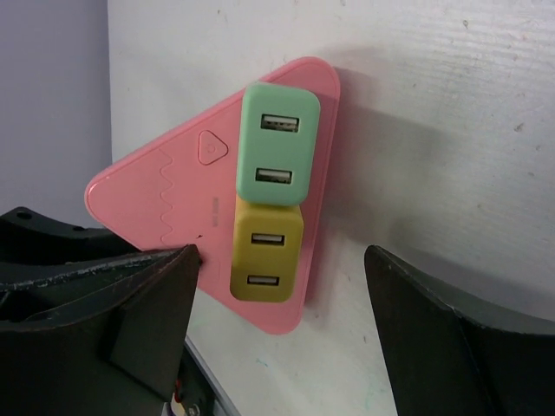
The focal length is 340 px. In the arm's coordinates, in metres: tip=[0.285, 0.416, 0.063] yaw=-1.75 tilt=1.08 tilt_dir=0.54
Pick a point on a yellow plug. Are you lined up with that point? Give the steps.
Yellow plug: at (266, 255)
Going straight down, the gripper lands at: (281, 254)
Gap right in the picture ≈ 0.010 m (measured parallel to the ground, though from here the point appears left of the landing spot)
Gap up in the picture ≈ 0.005 m
Picture right, in the arm's axes = (cos(yaw), sin(yaw)) = (cos(-1.75), sin(-1.75)) = (-0.178, -0.984)
Picture up, in the arm's axes = (-sin(yaw), cos(yaw)) = (0.984, -0.178)
Move = gap right × picture right + gap up × picture up = 0.010 × (-0.178, -0.984) + 0.005 × (0.984, -0.178) = (0.003, -0.011) m
Target = tip + move = (0.285, 0.416) + (0.003, -0.011) = (0.288, 0.405) m
Distance to move = √(0.003² + (-0.011)²) = 0.011 m
Lined up (within 0.02 m)? 0.011 < 0.02, so yes
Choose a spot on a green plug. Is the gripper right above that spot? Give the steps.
Green plug: at (276, 152)
Going straight down, the gripper lands at: (281, 254)
Gap right in the picture ≈ 0.018 m
Gap up in the picture ≈ 0.044 m
Picture right, in the arm's axes = (cos(yaw), sin(yaw)) = (cos(-1.75), sin(-1.75)) = (-0.178, -0.984)
Picture up, in the arm's axes = (-sin(yaw), cos(yaw)) = (0.984, -0.178)
Move = gap right × picture right + gap up × picture up = 0.018 × (-0.178, -0.984) + 0.044 × (0.984, -0.178) = (0.040, -0.026) m
Target = tip + move = (0.285, 0.416) + (0.040, -0.026) = (0.325, 0.390) m
Distance to move = √(0.040² + (-0.026)²) = 0.048 m
Lined up (within 0.02 m)? 0.048 ≥ 0.02, so no
